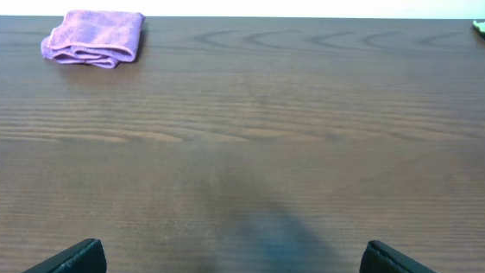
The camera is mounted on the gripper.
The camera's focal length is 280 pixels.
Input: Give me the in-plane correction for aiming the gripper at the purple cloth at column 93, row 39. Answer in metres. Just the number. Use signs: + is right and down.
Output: (-0.200, -0.047)
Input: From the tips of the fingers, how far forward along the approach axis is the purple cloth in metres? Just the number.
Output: 0.365
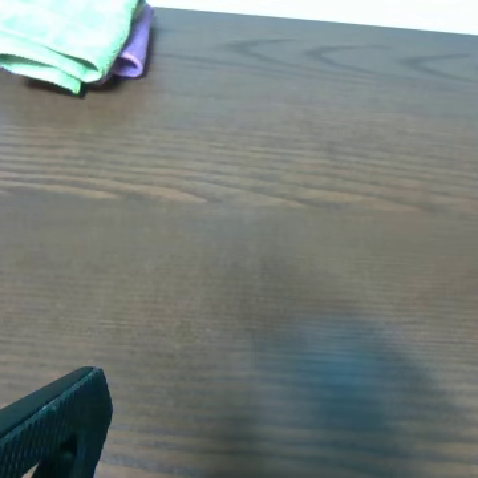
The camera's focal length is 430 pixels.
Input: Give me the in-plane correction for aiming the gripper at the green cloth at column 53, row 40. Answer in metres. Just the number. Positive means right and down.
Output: (-0.208, -0.065)
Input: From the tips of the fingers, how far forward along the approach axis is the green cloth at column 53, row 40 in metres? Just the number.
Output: 0.321
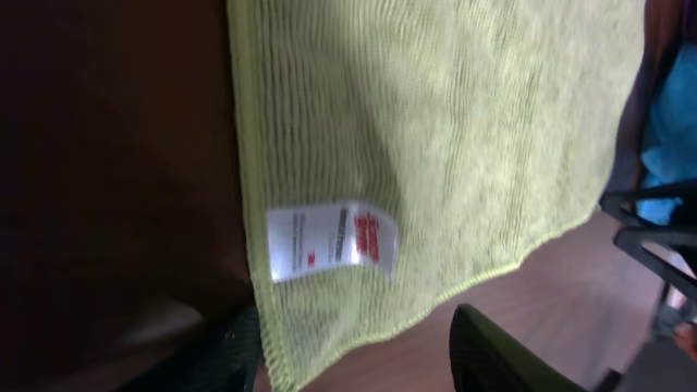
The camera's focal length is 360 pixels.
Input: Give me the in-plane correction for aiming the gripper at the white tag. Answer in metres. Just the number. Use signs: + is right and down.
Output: (-0.007, -0.017)
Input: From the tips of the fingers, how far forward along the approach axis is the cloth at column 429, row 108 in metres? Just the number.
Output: 0.052
